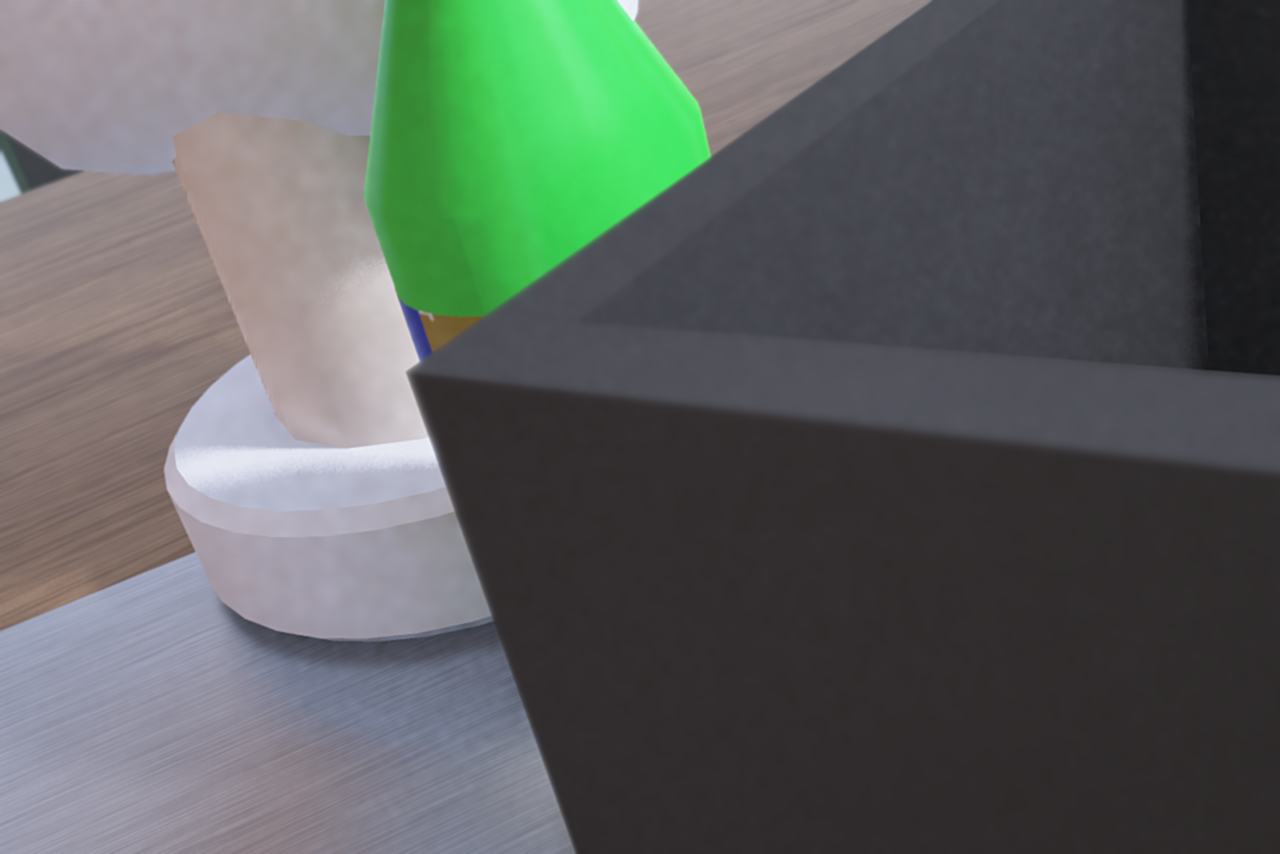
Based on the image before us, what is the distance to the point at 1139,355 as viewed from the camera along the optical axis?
25.8 centimetres

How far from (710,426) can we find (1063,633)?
3.1cm

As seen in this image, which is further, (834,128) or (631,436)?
(834,128)

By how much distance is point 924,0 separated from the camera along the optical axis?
70.7cm

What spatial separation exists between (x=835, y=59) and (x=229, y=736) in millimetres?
459

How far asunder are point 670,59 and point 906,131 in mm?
567

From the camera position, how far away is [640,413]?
0.12m

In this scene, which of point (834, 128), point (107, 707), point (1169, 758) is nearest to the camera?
point (1169, 758)

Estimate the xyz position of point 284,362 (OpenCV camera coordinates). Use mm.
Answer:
(-80, -15, 319)

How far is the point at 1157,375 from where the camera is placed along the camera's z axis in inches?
3.88

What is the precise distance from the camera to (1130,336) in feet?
0.83

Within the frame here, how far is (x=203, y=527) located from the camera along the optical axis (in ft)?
1.04

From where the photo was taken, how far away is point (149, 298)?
0.58 m

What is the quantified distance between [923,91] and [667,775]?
0.307 feet

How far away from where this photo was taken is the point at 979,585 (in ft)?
0.34

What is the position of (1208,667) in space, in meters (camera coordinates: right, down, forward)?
(0.038, 0.016, 0.096)

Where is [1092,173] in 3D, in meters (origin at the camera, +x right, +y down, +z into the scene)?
(0.073, -0.041, 0.230)

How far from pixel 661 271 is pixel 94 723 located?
0.740 ft

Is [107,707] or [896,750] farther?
[107,707]

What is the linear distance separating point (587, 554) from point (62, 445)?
0.38 m

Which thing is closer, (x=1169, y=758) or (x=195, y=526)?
(x=1169, y=758)

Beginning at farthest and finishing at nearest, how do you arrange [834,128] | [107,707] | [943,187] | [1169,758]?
[107,707] > [943,187] > [834,128] > [1169,758]

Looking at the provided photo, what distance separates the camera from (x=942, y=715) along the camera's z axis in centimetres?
11.3
